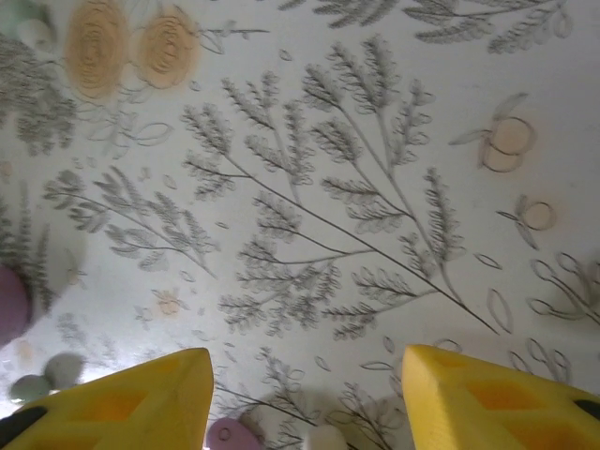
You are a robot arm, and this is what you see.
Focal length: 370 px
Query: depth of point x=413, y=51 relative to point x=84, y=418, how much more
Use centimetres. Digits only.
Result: 3.4
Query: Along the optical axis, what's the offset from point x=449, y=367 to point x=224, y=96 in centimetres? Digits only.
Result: 4.9
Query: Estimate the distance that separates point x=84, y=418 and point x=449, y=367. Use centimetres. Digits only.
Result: 7.1
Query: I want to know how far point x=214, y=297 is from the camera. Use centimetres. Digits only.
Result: 13.6
